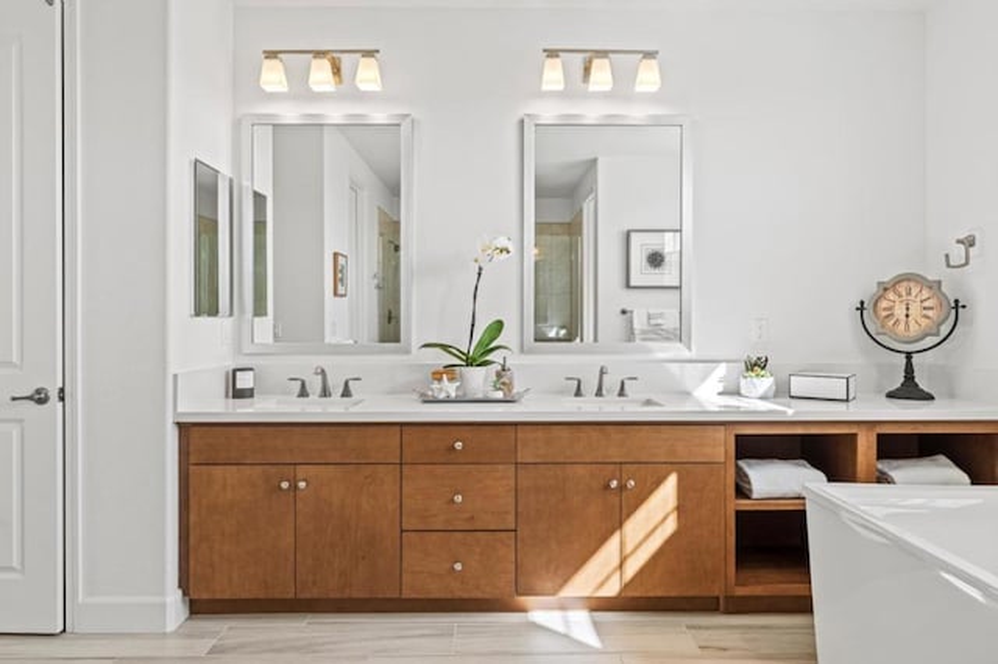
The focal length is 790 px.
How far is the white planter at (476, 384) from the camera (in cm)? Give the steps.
Edges: (459, 377), (493, 377)
Real size ≈ 13.9 cm
Size in pixels = 493 - 459 = 34 px
Distance from the camera = focal length × real size / size in pixels = 790 × 13.9 / 34 = 323.0 cm
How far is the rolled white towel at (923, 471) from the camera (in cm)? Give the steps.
Edges: (877, 474), (968, 474)
Real size ≈ 33.9 cm
Size in pixels = 968 - 877 = 91 px
Distance from the camera = focal length × real size / size in pixels = 790 × 33.9 / 91 = 294.3 cm
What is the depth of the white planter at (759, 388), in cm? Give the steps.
Edges: (738, 387), (775, 386)
Real size ≈ 15.7 cm
Size in pixels = √((775 - 738)² + (387 - 386)²) = 37 px
Distance from the camera = focal length × real size / size in pixels = 790 × 15.7 / 37 = 335.2 cm
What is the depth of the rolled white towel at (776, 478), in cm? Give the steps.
Edges: (735, 478), (827, 478)
Real size ≈ 34.3 cm
Size in pixels = 827 - 735 = 92 px
Distance from the camera = focal length × real size / size in pixels = 790 × 34.3 / 92 = 294.5 cm
